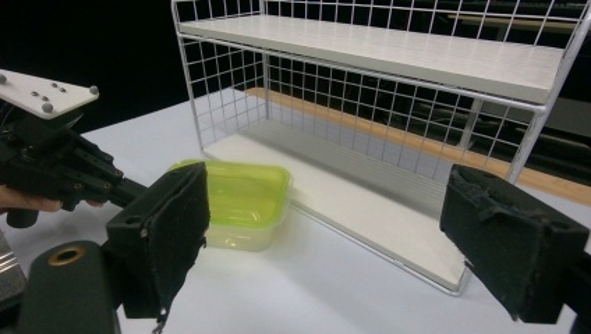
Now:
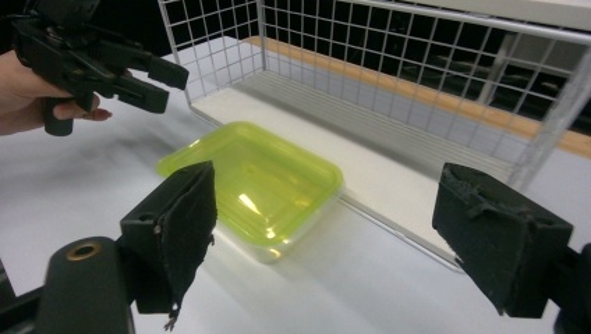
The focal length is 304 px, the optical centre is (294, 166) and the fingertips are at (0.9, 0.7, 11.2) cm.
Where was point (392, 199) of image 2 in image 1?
[390, 233]
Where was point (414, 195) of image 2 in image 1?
[410, 229]
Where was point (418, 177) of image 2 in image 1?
[413, 213]
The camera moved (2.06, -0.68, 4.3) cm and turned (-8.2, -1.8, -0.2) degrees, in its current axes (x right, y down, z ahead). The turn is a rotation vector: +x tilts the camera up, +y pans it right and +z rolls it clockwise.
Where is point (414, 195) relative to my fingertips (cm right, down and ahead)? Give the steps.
Match in image 1: (410, 229)
Lens distortion: small
With the camera's turn undone = (410, 229) rotated by (8.2, 1.8, 0.2) degrees = (419, 186)
Shift in y = 186 - 195 = -9 px, too small to triangulate
Depth ~ 29.8 cm
Right of the camera = (x - centre x) * depth / focal length = (414 - 294) * 29.8 / 304 = 11.8 cm
Down from the camera = (y - centre y) * depth / focal length = (195 - 166) * 29.8 / 304 = 2.8 cm
Offset = (right, down, depth) - fingertips = (11.8, 2.8, 29.8) - (0.9, 0.7, 11.2) = (10.9, 2.1, 18.6) cm
Between the fingers? no
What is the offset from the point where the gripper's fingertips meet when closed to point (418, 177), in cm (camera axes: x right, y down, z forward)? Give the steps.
Match in image 1: (413, 213)
Lens distortion: small
With the camera's turn undone = (413, 213) rotated by (8.2, 1.8, 0.2) degrees = (423, 170)
Shift in y = 170 - 177 = -7 px, too small to triangulate
Depth ~ 31.6 cm
Right of the camera = (x - centre x) * depth / focal length = (418 - 294) * 31.6 / 304 = 12.9 cm
Down from the camera = (y - centre y) * depth / focal length = (177 - 166) * 31.6 / 304 = 1.1 cm
Offset = (right, down, depth) - fingertips = (12.9, 1.1, 31.6) - (0.9, 0.7, 11.2) = (12.0, 0.4, 20.4) cm
Between the fingers? no
